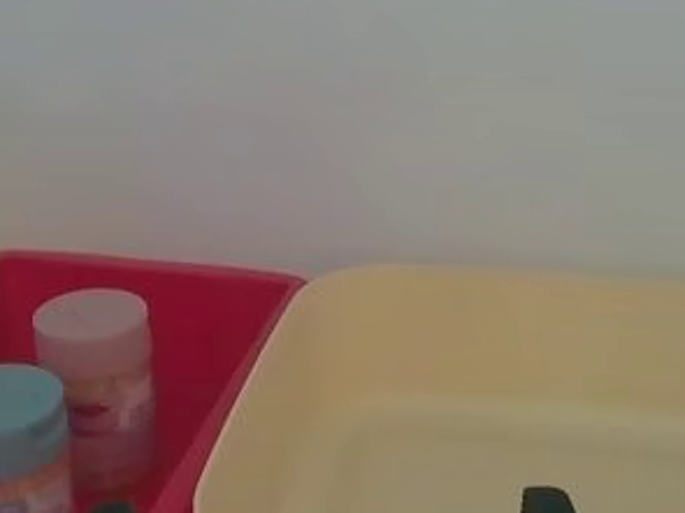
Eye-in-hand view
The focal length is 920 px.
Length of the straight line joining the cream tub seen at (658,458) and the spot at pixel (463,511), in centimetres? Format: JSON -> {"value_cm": 10.3}
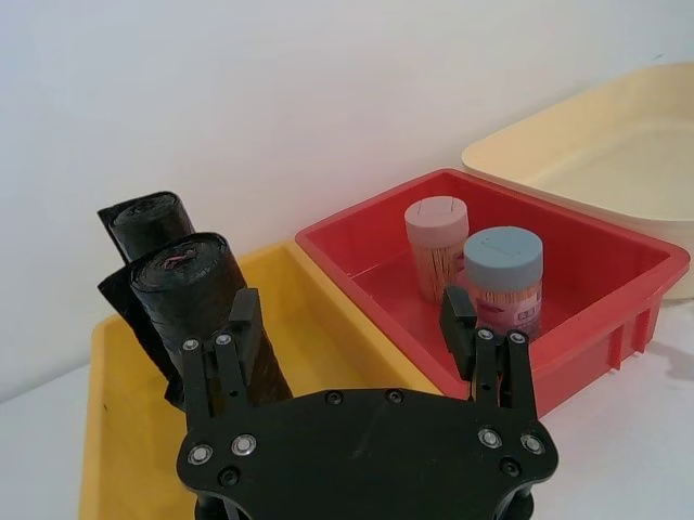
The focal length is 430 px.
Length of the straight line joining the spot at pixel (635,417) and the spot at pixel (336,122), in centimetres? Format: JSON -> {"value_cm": 37.2}
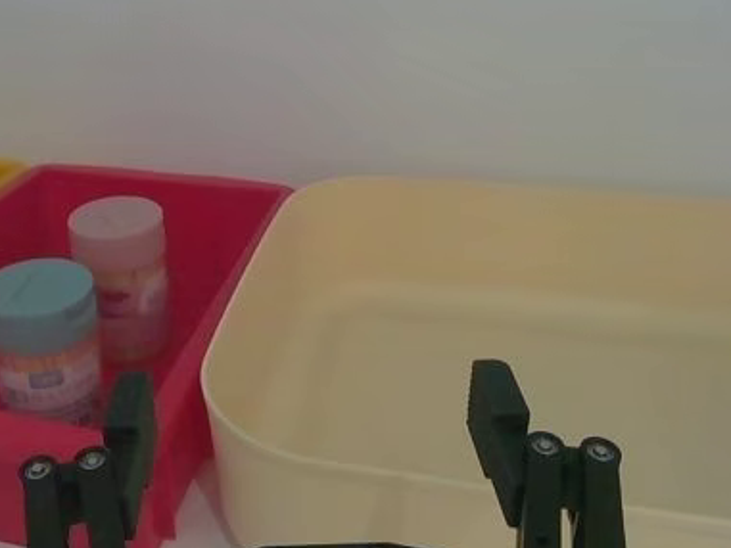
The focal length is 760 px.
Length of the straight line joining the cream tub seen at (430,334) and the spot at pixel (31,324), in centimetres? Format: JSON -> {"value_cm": 22.8}
